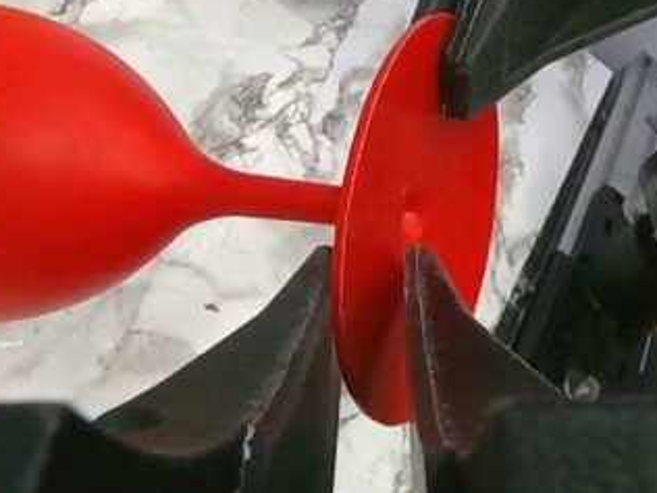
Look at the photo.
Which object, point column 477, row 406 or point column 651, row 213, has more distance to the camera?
Point column 651, row 213
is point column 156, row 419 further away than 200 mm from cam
No
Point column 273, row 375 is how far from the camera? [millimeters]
90 mm
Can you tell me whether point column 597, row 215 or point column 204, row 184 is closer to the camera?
Point column 204, row 184
